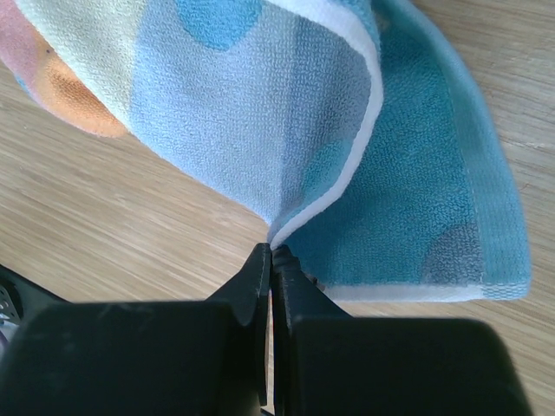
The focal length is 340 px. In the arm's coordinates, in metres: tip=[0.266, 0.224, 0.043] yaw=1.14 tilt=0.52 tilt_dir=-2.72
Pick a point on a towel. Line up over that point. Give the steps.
Towel: at (334, 116)
Where the gripper would land: (296, 216)
Gap right in the image ≈ 0.021 m
Gap up in the image ≈ 0.060 m
Image right, in the arm's axes = (cos(yaw), sin(yaw)) = (cos(1.14), sin(1.14)) = (0.418, 0.909)
Image up, in the arm's axes = (-sin(yaw), cos(yaw)) = (-0.909, 0.418)
Move = gap right * image right + gap up * image up = 0.021 * (0.418, 0.909) + 0.060 * (-0.909, 0.418) = (-0.046, 0.044) m
Target = tip + move = (0.266, 0.224) + (-0.046, 0.044) = (0.220, 0.268) m
Distance to move = sqrt((-0.046)^2 + 0.044^2) = 0.064 m
Lined up already (within 0.02 m)? 0.064 >= 0.02, so no
